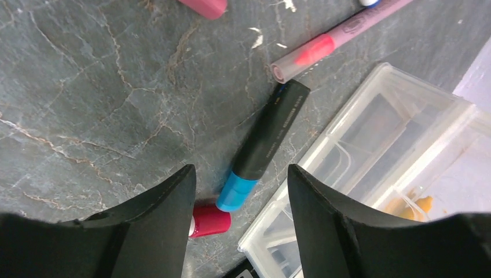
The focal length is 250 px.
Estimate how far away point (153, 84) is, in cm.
11.3
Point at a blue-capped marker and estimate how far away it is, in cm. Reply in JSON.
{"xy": [287, 99], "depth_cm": 15.3}
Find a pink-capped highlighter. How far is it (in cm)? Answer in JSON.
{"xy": [319, 47], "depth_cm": 14.5}
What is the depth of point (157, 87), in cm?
11.5
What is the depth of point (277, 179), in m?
0.24
